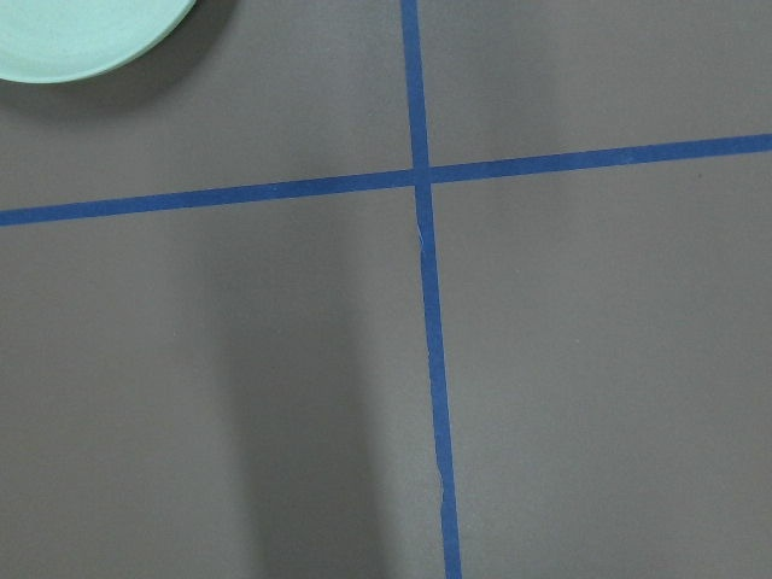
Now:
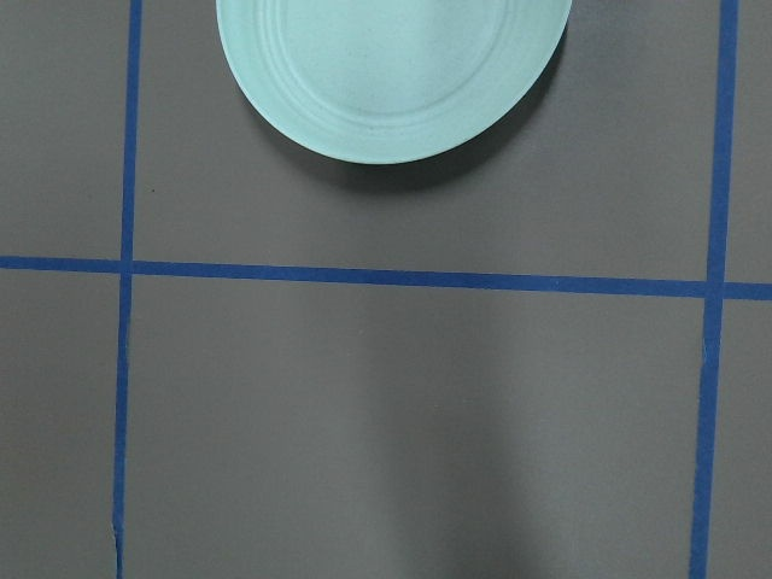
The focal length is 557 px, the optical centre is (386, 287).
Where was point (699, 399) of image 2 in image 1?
[423, 288]
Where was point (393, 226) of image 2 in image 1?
[96, 152]
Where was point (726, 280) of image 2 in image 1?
[431, 164]
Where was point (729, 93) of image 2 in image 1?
out of view
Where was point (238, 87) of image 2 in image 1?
out of view
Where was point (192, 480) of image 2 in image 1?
out of view
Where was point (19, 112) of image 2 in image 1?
out of view
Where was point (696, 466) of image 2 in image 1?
[430, 355]
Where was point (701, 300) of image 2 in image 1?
[411, 188]
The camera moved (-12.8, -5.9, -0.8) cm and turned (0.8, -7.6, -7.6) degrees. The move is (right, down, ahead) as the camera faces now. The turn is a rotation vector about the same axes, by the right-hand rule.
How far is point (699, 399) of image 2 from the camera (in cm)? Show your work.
Same point in image 1: (423, 288)
Lens distortion: small
Without the rotation = (423, 288) rotated by (-0.8, 7.6, 7.6) degrees = (497, 306)
Disparity in x = 497 − 699 = -202 px
Pixels from centre = 497 − 386 = 111 px
Depth = (focal length × move right − pixels from centre × move ahead) ÷ disparity = (557 × (-12.8) − 111 × (-0.8)) ÷ (-202) = (-7129.6 − (-88.8)) ÷ (-202) = -7040.8 ÷ (-202) = 34.9 cm
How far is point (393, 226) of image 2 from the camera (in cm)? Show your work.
Same point in image 1: (96, 152)
Lens distortion: small
Without the rotation = (96, 152) rotated by (-0.8, 7.6, 7.6) degrees = (203, 137)
Disparity in x = 203 − 393 = -190 px
Pixels from centre = 203 − 386 = -183 px
Depth = (focal length × move right − pixels from centre × move ahead) ÷ disparity = (557 × (-12.8) − (-183) × (-0.8)) ÷ (-190) = (-7129.6 − 146.4) ÷ (-190) = -7276 ÷ (-190) = 38.3 cm
